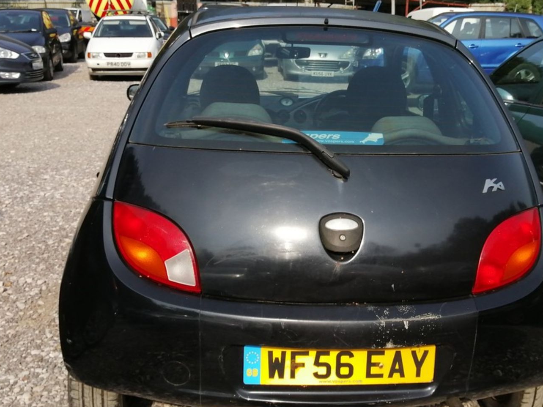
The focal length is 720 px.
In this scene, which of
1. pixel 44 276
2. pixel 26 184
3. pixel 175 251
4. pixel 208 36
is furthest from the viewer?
pixel 26 184

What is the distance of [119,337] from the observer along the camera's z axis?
2339 millimetres

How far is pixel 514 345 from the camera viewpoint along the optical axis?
235 centimetres

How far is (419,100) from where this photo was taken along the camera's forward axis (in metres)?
2.91

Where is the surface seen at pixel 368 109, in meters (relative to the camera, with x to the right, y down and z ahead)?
(0.38, -0.37, 2.81)

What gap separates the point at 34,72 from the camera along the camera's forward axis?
13.7m

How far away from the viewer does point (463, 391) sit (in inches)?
92.9

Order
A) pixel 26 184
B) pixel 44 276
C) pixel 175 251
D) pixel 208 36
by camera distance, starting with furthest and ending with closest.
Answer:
pixel 26 184 > pixel 44 276 > pixel 208 36 > pixel 175 251

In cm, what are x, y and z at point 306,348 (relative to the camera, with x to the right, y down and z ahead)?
(11, 46, 227)

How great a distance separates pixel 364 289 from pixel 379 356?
223 mm

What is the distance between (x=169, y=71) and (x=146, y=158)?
50 cm

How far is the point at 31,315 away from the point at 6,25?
49.7 ft

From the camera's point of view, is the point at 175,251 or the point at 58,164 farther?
the point at 58,164

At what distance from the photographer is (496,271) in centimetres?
235

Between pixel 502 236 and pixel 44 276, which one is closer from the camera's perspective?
pixel 502 236

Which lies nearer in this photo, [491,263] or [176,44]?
[491,263]

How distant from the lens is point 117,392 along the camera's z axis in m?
2.46

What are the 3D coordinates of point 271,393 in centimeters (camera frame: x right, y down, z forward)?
(0, 61, 232)

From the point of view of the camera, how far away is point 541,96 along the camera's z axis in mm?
4589

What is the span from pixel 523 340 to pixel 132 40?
49.5 feet

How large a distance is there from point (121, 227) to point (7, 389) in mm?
1279

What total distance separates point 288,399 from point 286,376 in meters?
0.08

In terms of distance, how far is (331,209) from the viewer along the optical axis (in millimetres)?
2297
